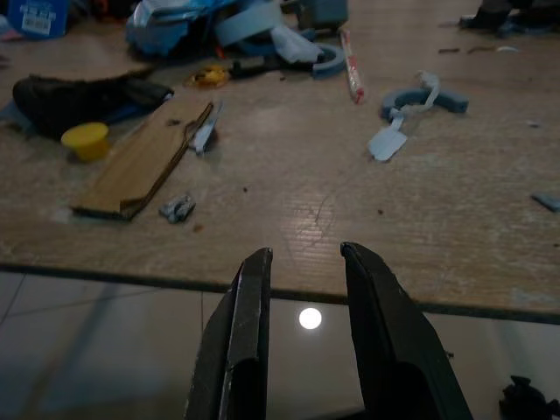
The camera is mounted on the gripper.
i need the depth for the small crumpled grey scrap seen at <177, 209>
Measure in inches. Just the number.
7.9

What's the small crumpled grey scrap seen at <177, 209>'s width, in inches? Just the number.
0.7

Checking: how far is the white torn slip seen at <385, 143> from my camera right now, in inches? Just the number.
9.4

